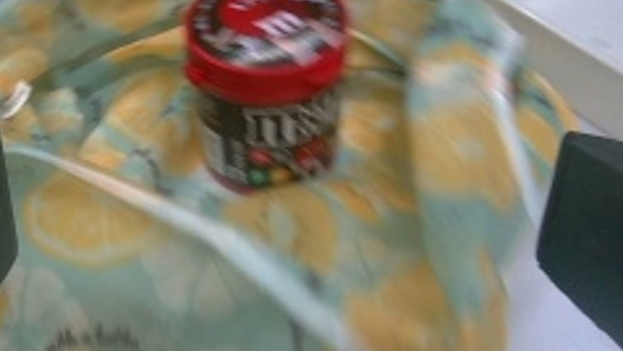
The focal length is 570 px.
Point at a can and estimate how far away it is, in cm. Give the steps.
Position in the image: (268, 27)
Edge pixels: (192, 82), (336, 82)
Apparent size = 336 − 192 = 144 px
Real size ≈ 5.3 cm
Depth = focal length × real size ÷ apparent size = 570 × 5.3 ÷ 144 = 21.0 cm
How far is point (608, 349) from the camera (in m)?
0.208
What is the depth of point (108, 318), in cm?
16.6
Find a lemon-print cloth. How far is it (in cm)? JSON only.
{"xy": [223, 336], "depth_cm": 16.4}
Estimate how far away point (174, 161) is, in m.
0.243
